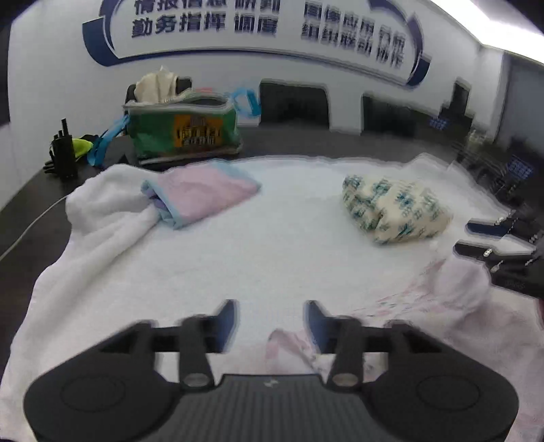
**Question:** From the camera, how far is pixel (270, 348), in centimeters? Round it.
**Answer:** approx. 20 centimeters

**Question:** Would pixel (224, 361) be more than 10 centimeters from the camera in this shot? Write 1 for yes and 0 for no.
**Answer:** 1

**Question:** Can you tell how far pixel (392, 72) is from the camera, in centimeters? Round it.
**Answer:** approx. 222 centimeters

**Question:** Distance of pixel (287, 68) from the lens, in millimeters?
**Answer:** approx. 2054 millimeters

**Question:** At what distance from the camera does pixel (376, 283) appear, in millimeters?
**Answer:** approx. 286 millimeters

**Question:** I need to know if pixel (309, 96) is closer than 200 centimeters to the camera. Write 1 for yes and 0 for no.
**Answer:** 1

